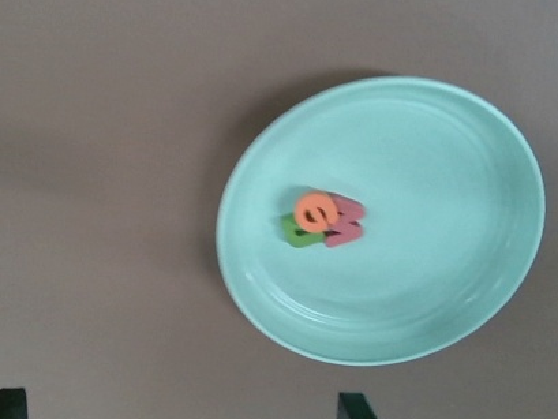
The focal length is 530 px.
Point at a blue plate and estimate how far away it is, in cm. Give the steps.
Pixel: (441, 169)
Edges: (232, 295), (528, 147)
Apparent size = √((528 - 232)² + (295 - 147)²) = 331 px
True size ≈ 19.7 cm
Distance = focal length × true size / apparent size = 530 × 19.7 / 331 = 31.5 cm
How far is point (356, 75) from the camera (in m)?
0.31
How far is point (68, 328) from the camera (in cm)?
39.4
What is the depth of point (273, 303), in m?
0.36
